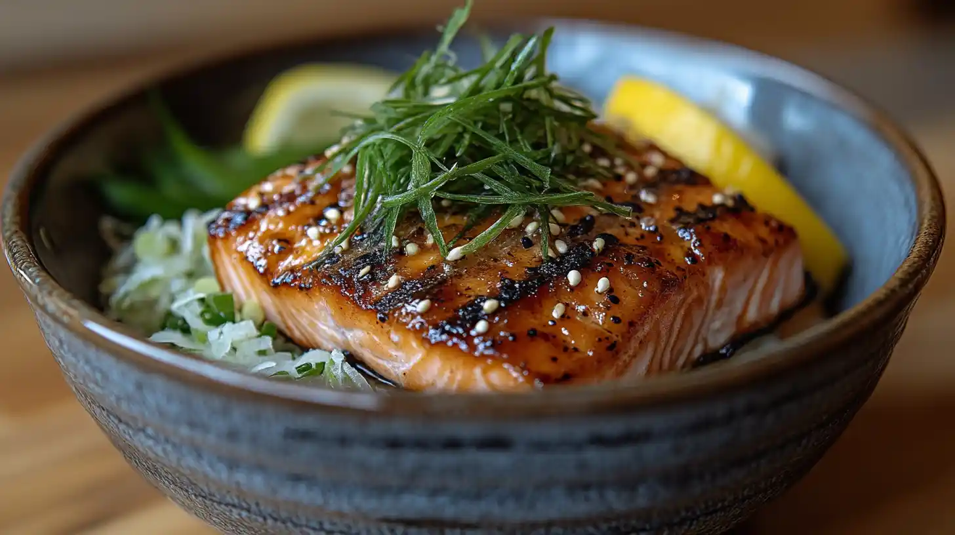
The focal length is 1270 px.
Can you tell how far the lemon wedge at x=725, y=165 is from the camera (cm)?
24.3 centimetres
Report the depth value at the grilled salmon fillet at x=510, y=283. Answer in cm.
19.5 centimetres
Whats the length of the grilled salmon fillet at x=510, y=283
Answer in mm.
92 millimetres
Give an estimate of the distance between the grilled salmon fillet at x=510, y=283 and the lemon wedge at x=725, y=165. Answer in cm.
6.7 centimetres
